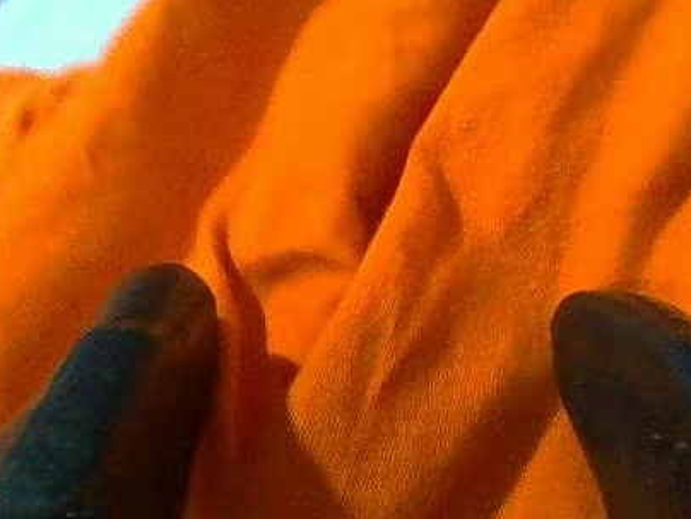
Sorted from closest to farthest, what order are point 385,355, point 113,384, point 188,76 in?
point 113,384 → point 385,355 → point 188,76

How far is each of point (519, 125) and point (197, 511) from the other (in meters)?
0.074

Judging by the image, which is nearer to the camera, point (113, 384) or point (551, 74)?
point (113, 384)

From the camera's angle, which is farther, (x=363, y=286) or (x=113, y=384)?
(x=363, y=286)

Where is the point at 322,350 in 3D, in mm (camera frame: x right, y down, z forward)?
(-3, 12, 93)

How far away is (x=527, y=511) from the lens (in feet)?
0.298

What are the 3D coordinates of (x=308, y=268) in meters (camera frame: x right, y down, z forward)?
(-0.006, 0.001, 0.110)

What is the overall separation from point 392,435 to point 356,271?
2.4 cm

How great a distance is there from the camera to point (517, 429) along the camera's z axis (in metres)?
0.096

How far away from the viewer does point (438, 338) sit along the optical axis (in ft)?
0.315

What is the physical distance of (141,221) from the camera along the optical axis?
11.9cm

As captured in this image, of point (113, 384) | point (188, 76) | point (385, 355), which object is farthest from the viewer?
point (188, 76)

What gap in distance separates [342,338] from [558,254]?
0.120 ft

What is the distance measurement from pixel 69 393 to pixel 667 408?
5.9 cm

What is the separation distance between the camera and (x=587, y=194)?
4.22 inches

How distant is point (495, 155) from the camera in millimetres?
108

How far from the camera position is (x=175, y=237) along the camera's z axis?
0.393 feet

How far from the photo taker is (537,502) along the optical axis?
9.1 cm

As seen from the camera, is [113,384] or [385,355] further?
[385,355]

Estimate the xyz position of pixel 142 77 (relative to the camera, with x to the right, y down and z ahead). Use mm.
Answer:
(-38, -34, 128)

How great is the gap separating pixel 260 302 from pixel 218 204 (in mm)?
23

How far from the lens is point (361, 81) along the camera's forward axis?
121 mm

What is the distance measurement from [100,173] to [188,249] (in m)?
0.021
